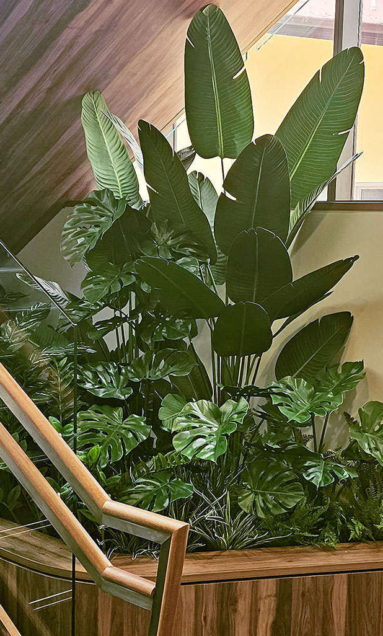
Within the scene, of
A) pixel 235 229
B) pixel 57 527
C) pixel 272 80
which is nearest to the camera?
pixel 57 527

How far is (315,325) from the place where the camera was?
4026 mm

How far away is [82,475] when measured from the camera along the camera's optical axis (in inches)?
105

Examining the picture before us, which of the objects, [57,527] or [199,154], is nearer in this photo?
[57,527]

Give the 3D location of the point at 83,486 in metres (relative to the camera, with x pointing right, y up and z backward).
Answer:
(-0.31, -0.49, -2.65)

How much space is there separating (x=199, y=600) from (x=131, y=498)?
477mm

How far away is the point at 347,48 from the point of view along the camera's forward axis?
152 inches

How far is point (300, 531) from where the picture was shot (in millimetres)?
3503

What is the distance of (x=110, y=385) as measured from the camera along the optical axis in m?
3.62

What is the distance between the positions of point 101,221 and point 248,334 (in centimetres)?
85

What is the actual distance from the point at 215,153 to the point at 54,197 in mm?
1579

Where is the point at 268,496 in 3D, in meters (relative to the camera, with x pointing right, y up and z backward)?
(0.29, -0.68, -3.41)

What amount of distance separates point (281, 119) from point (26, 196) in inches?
55.6

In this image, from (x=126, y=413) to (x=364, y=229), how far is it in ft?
4.35

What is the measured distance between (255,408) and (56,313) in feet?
4.02

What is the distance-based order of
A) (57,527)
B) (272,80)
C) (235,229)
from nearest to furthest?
(57,527) < (235,229) < (272,80)

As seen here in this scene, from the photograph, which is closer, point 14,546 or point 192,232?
point 14,546

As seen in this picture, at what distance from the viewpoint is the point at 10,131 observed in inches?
169

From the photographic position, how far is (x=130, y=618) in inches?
121

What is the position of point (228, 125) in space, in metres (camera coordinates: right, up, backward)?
(0.15, 0.78, -3.68)

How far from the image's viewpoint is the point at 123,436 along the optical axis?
3.44 meters

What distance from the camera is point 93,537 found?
3.41 meters

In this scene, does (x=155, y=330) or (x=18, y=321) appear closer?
(x=18, y=321)
